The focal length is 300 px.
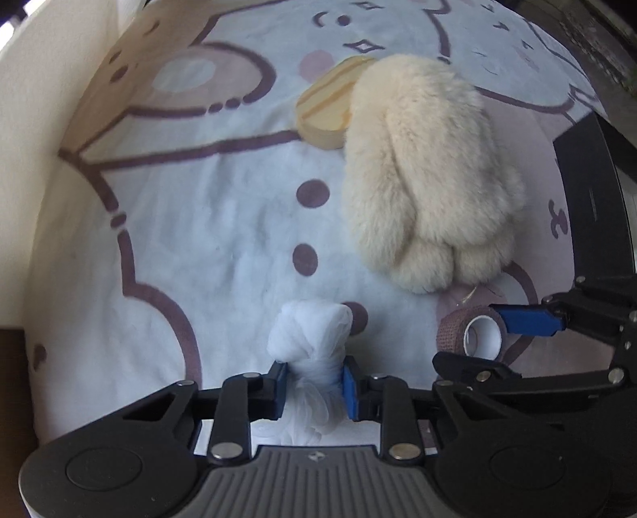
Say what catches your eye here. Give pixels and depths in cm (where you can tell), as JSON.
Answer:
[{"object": "round wooden disc", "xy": [325, 111], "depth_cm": 18.5}, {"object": "cream fluffy plush rabbit", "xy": [427, 180], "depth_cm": 13.8}, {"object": "patterned blanket", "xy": [203, 206], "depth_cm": 19.1}, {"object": "white knotted mesh cloth", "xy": [311, 335]}, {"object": "black box", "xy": [591, 192]}]

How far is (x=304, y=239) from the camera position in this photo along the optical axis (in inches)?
7.44

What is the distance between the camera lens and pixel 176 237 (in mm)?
186

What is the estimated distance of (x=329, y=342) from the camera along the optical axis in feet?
0.417

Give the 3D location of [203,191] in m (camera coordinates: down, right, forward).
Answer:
(-0.048, -0.078, 0.194)

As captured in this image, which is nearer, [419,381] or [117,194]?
[419,381]

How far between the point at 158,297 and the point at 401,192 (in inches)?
6.29

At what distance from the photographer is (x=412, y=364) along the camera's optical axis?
0.576 feet

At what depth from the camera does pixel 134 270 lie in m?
0.181

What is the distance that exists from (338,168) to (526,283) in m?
0.165

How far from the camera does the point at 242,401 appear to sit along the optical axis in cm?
8.0

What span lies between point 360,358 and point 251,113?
0.191 m

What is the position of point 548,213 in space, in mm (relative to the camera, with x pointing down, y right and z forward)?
(-47, 202, 209)

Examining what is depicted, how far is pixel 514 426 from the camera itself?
0.187 ft

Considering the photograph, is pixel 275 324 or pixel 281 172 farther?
pixel 281 172

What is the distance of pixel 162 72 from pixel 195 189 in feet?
0.499

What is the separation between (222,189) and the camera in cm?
19.4

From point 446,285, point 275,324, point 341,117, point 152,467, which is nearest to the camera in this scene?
point 152,467
